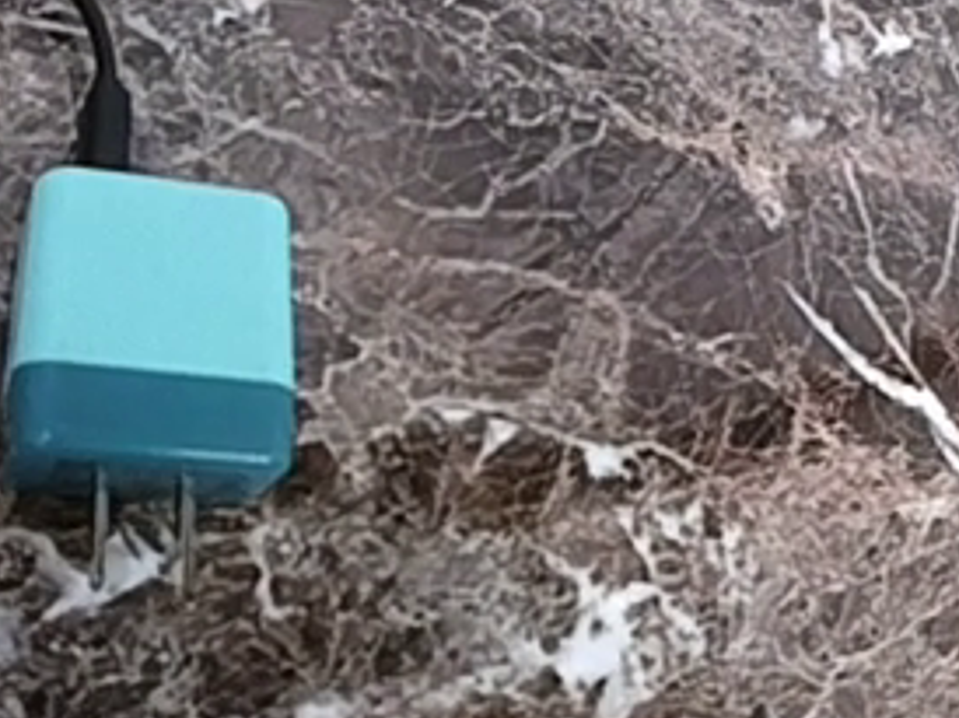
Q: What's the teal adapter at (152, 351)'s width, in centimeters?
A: approximately 4.1 cm
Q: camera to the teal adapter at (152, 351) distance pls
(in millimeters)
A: approximately 166 mm
